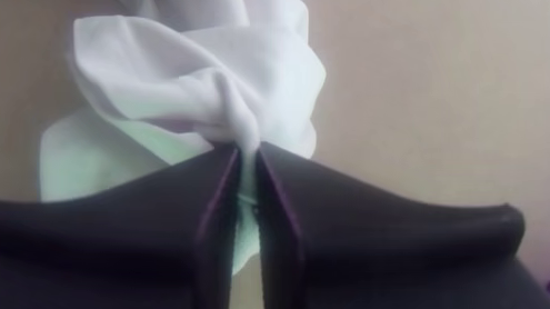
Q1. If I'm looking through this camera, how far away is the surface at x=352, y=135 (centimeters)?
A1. 24.2 cm

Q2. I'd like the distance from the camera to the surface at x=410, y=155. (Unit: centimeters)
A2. 24.2 cm

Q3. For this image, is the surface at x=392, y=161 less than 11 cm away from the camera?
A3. no

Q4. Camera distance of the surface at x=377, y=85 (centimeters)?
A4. 24.3 cm

